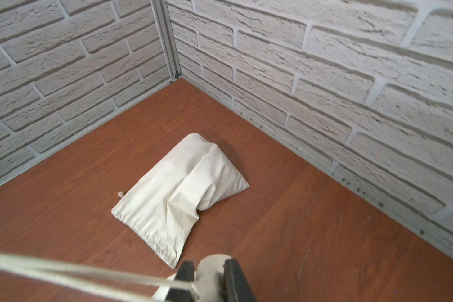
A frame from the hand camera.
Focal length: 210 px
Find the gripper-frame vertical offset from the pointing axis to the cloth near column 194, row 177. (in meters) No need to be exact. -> 0.13 down
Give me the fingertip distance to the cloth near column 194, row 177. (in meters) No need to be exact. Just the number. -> 0.31
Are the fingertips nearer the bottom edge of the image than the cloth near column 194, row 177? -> yes
